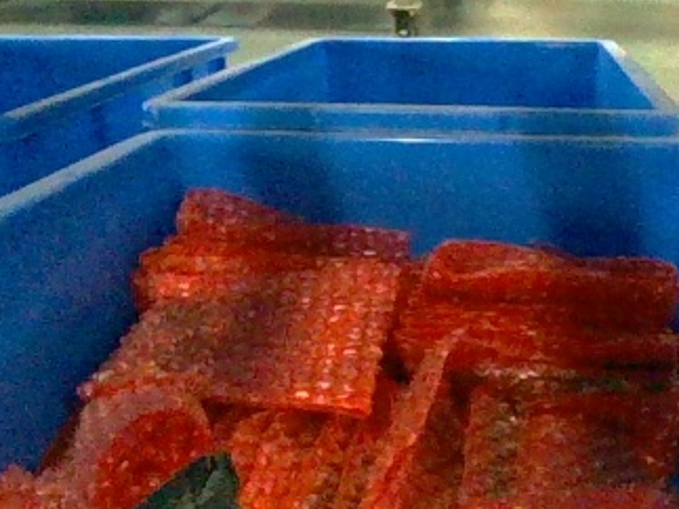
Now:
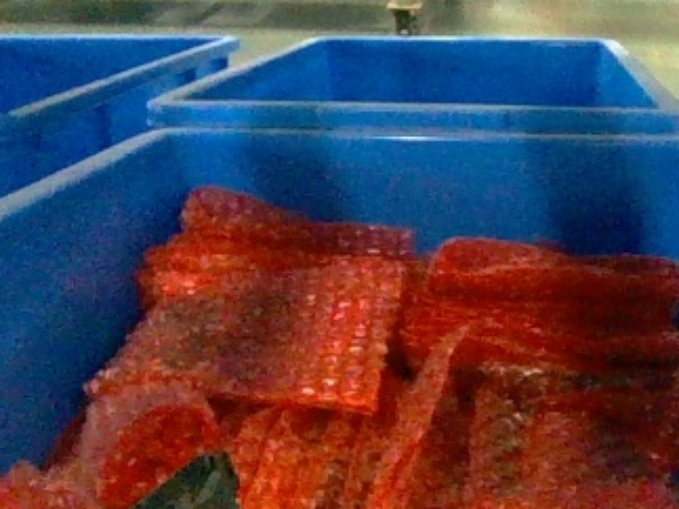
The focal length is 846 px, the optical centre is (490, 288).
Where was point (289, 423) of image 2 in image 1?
[282, 427]
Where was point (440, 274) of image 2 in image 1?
[435, 276]
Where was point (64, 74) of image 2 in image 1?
[61, 75]
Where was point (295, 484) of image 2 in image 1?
[288, 488]
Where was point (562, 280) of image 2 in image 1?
[557, 283]
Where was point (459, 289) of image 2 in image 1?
[454, 291]
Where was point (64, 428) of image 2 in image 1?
[57, 431]
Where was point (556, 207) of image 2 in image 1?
[552, 209]
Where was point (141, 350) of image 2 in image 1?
[135, 352]
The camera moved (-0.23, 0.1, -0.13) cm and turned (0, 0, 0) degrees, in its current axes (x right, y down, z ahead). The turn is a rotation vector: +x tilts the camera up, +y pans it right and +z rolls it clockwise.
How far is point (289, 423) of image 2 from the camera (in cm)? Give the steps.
Same point in image 1: (282, 427)
Lens distortion: small
Corrected for the turn = (282, 427) rotated by (0, 0, 0) degrees = (282, 427)
Shift in x = 282 − 289 = -7 px, too small to triangulate
Estimated depth ≈ 35.9 cm
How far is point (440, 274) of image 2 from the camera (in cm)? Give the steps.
Same point in image 1: (435, 276)
Lens distortion: small
Corrected for the turn = (435, 276) rotated by (0, 0, 0) degrees = (435, 276)
Shift in x = 435 − 440 = -5 px, too small to triangulate
Estimated depth ≈ 43.0 cm
